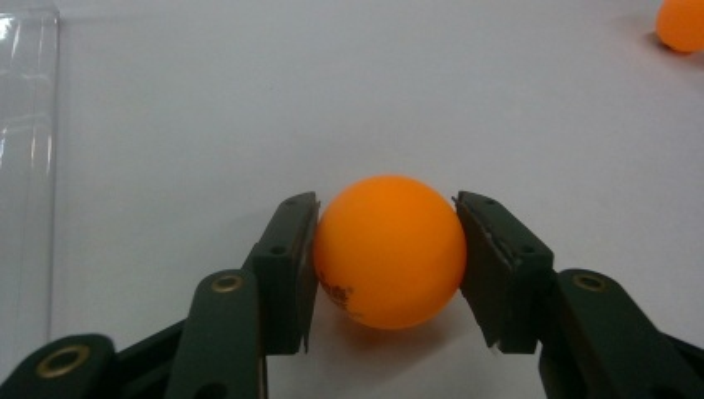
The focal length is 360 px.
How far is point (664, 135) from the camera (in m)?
0.172
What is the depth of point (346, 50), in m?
0.191
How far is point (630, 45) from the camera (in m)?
0.218
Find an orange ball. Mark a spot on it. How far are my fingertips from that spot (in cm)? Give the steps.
Where the fingertips would meet: pixel (382, 223), depth: about 11.4 cm
Orange ball: pixel (389, 246), depth: about 7.3 cm
Ahead = object depth - fingertip depth = 7.3 - 11.4 = -4.1 cm
Right of the fingertips: about -0.2 cm
Down from the fingertips: about 0.2 cm
Straight-line distance = sqrt(ahead^2 + right^2 + down^2) = sqrt((-4.1)^2 + (-0.2)^2 + 0.2^2) = 4.1 cm
